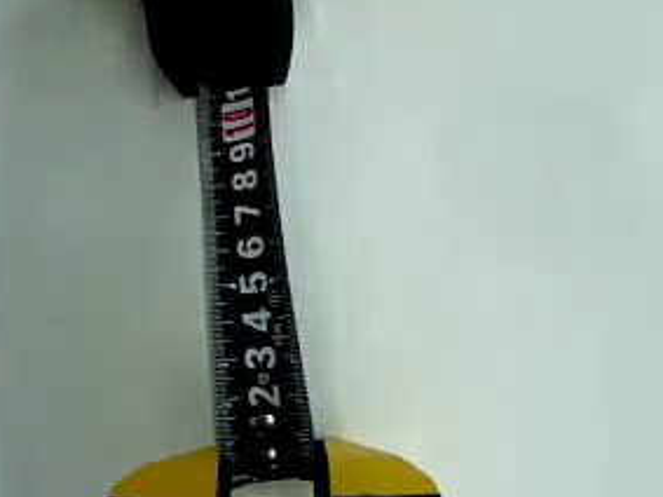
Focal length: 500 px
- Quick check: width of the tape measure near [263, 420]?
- 22 millimetres
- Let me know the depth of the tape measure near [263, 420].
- 118 millimetres
